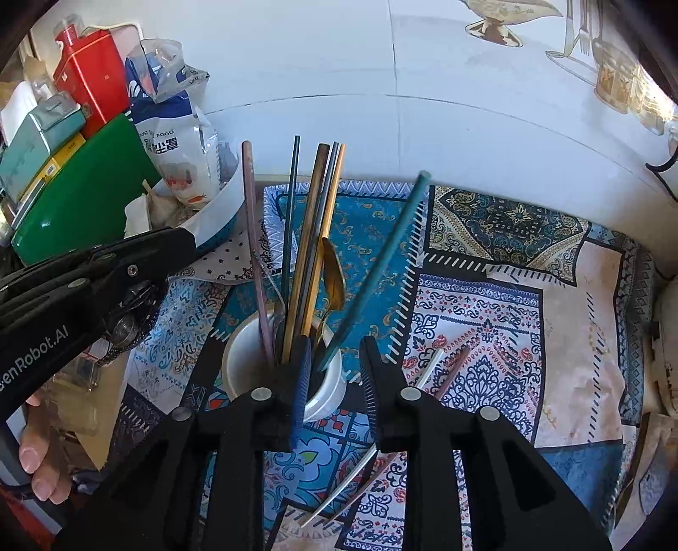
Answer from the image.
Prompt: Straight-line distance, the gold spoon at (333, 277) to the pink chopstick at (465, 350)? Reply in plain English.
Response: About 180 mm.

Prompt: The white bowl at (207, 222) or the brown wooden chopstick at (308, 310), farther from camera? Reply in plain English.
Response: I'd go with the white bowl.

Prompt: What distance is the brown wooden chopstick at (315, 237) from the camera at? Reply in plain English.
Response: It's about 162 mm away.

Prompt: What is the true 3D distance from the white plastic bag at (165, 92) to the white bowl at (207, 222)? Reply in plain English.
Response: About 165 mm.

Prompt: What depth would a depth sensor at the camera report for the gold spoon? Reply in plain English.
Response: Its depth is about 156 mm.

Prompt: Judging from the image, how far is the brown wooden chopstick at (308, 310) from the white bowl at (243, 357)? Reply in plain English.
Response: It's about 71 mm.

